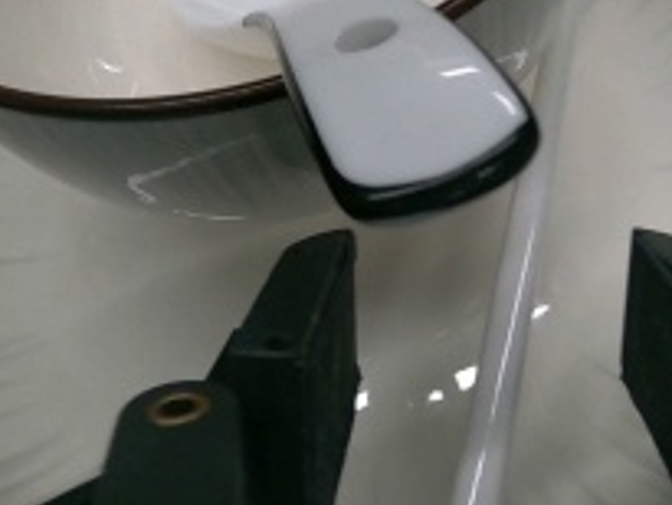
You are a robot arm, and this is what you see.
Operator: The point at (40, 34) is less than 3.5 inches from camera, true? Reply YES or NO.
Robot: NO
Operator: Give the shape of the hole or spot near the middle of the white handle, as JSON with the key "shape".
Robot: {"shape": "oval"}
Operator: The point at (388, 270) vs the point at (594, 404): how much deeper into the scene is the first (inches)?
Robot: 0.8 inches
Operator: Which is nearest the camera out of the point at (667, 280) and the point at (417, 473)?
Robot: the point at (667, 280)
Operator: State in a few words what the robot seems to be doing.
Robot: Reaching for a utensil handle
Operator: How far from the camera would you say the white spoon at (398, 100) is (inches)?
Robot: 2.3 inches
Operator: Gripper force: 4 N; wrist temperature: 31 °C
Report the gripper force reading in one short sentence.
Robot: The gripper force is 4 N.
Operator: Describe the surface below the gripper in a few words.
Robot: A glossy, whitish surface
